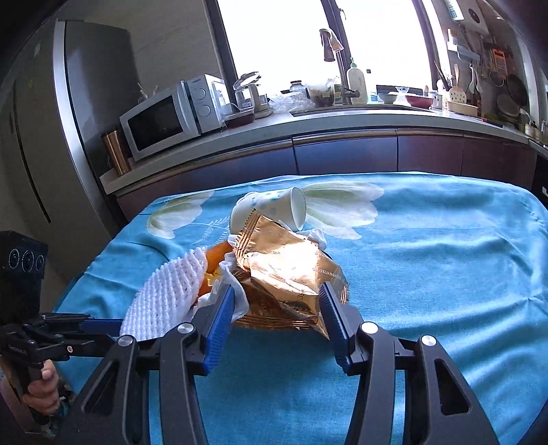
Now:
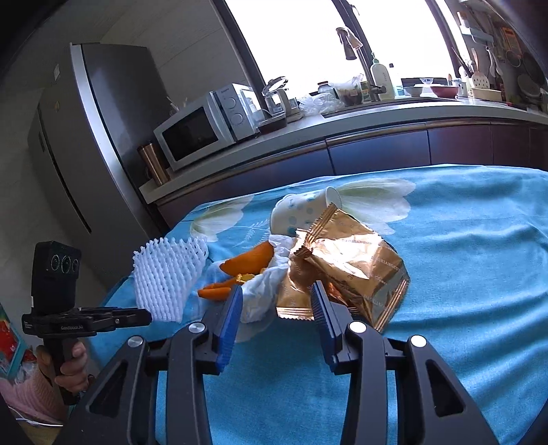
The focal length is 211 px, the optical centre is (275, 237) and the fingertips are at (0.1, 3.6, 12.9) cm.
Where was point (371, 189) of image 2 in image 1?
[338, 192]
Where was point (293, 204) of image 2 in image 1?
[256, 203]
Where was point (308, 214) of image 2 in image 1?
[271, 214]
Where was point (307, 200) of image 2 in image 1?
[271, 200]
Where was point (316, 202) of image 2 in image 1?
[280, 202]
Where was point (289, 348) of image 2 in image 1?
[252, 359]
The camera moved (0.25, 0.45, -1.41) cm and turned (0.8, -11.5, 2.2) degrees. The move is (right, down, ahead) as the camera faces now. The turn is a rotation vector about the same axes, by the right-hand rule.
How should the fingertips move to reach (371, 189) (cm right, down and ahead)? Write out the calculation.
In image 1: (338, 192)
Lens distortion: too large to triangulate
Depth by eye: about 28.3 cm
Right of the camera: about 14.2 cm
Down from the camera: about -7.0 cm
Offset = (right, down, depth) - fingertips = (14.2, -7.0, 28.3) - (0.1, 3.6, 12.9) = (14.1, -10.6, 15.4) cm
Between the fingers? no
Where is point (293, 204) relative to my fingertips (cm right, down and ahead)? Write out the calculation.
In image 1: (256, 203)
Lens distortion: small
Corrected for the turn = (256, 203) rotated by (-0.8, 11.5, -2.2) degrees = (297, 206)
Shift in x = 297 - 293 = 4 px, too small to triangulate
Depth by eye: about 25.8 cm
Right of the camera = (x - centre x) * depth / focal length = (293 - 275) * 25.8 / 211 = 2.2 cm
Down from the camera = (y - centre y) * depth / focal length = (204 - 237) * 25.8 / 211 = -4.0 cm
Offset = (right, down, depth) - fingertips = (2.2, -4.0, 25.8) - (0.1, 3.6, 12.9) = (2.1, -7.6, 12.9) cm
Between the fingers? no
